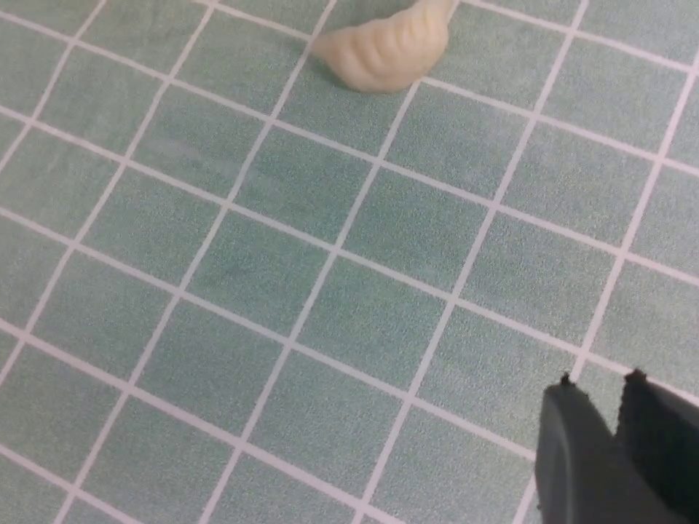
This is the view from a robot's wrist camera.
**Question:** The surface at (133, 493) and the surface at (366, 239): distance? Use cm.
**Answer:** about 13.0 cm

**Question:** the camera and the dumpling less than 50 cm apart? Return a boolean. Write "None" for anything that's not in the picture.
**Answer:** true

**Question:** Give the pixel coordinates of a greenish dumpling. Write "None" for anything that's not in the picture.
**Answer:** None

